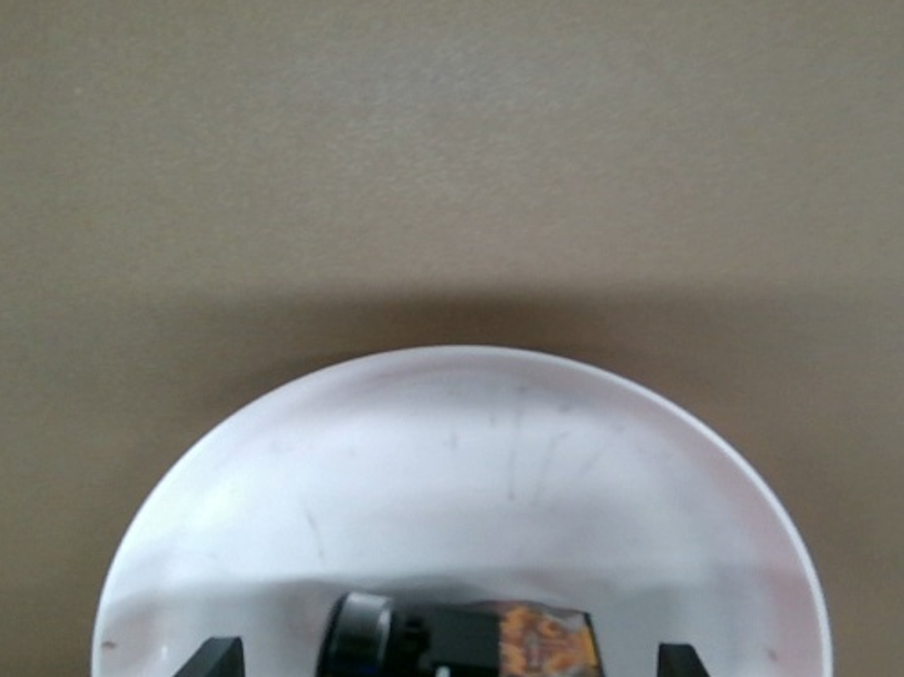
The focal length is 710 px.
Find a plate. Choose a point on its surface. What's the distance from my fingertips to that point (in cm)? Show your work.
Where the fingertips would meet: pixel (457, 660), depth ≈ 16.4 cm
Plate: pixel (436, 472), depth ≈ 18.1 cm
Ahead = object depth − fingertip depth = 18.1 − 16.4 = 1.7 cm
Right of the fingertips ≈ -0.6 cm
Down from the fingertips ≈ -4.2 cm
Total distance = √(ahead² + right² + down²) = √(1.7² + (-0.6)² + (-4.2)²) = 4.6 cm
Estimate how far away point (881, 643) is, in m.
0.197
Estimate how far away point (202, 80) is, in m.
0.161
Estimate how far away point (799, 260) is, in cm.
17.3
